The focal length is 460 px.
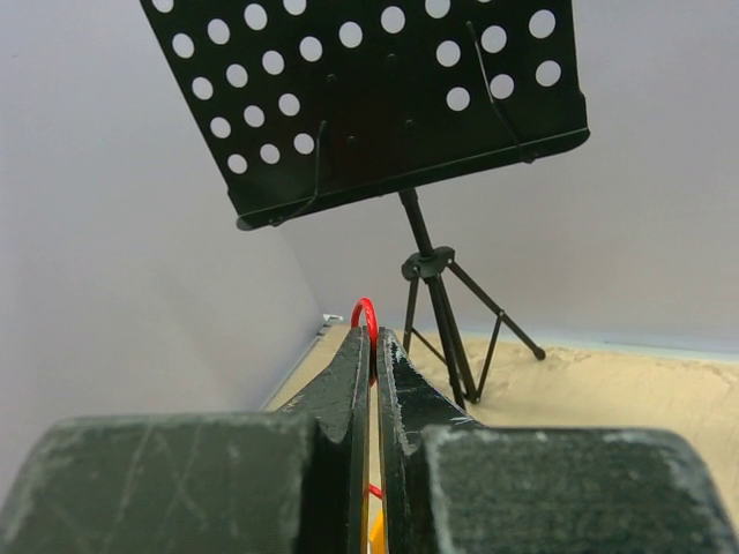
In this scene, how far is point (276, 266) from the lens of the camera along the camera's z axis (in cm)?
102.1

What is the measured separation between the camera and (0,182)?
1.998 feet

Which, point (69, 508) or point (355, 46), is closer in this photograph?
point (69, 508)

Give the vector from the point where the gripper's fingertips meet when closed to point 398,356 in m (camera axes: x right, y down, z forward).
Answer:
(0.006, 0.000, -0.036)

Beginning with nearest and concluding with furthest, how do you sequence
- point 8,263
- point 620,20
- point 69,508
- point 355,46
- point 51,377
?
point 69,508 → point 355,46 → point 620,20 → point 8,263 → point 51,377

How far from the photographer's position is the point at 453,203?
77.7cm

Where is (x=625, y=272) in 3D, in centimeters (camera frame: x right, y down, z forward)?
(38.4, -1.7, 70.2)

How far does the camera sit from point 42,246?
650 mm

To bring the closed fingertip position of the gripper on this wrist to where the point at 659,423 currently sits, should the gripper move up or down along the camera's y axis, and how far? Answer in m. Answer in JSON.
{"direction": "down", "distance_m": 0.177}

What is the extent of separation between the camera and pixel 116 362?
737 millimetres

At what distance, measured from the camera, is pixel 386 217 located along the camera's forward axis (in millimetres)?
879

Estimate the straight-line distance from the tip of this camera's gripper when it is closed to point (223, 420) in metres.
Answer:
0.116

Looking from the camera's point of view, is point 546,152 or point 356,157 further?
point 356,157

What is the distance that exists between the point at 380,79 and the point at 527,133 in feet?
0.510

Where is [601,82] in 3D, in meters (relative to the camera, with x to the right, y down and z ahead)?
(0.281, -0.255, 0.568)

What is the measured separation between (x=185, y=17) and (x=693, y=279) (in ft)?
2.409

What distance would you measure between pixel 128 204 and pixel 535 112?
64.7 cm

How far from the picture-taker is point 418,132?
47.0 cm

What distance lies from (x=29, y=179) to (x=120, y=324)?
0.820ft

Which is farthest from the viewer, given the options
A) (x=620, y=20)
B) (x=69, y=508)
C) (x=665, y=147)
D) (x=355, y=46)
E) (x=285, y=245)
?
(x=285, y=245)

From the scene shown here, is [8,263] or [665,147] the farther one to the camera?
[8,263]

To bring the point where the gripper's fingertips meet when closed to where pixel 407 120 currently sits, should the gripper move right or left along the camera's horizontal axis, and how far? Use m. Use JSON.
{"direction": "right", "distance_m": 0.031}

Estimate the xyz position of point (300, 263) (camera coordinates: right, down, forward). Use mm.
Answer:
(-184, -48, 1076)

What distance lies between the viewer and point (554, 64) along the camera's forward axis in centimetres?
41.6

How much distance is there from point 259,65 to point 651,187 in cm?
52.6

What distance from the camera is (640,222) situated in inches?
25.50

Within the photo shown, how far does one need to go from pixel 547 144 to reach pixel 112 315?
689 millimetres
